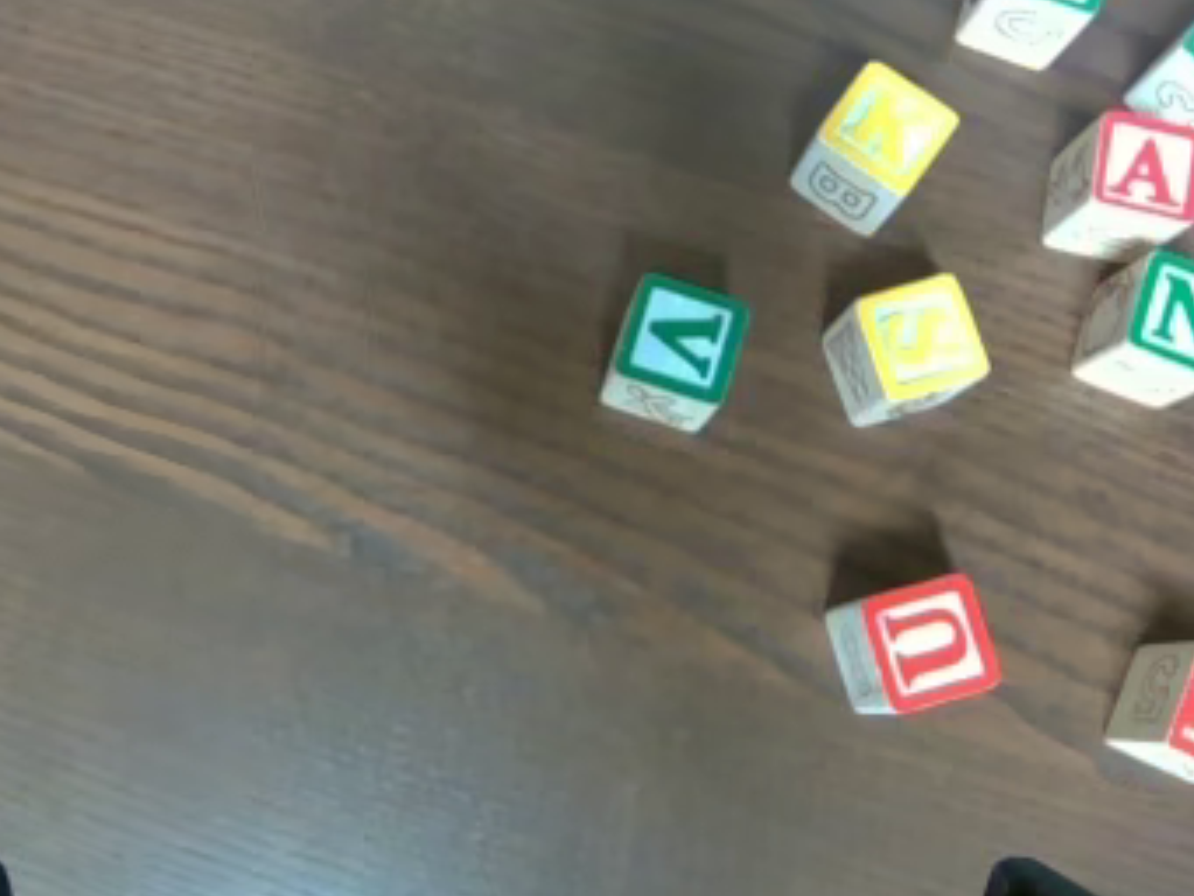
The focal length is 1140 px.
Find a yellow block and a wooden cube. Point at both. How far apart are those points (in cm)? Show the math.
Yellow block: pixel (891, 124), depth ~ 31.2 cm
Wooden cube: pixel (915, 652), depth ~ 29.0 cm
Gap across the image ~ 14.3 cm
Depth gap = 31.2 - 29.0 = 2.2 cm
Straight-line distance = sqrt(gap across the image**2 + depth gap**2) = sqrt(14.3**2 + 2.2**2) = 14.5 cm
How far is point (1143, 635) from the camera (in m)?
0.322
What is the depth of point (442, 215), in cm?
33.8
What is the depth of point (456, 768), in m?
0.313
